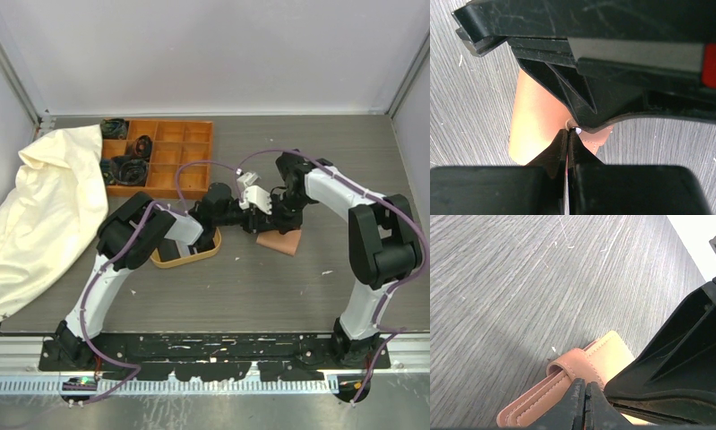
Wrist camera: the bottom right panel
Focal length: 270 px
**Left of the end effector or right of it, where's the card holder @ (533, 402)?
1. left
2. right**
1.

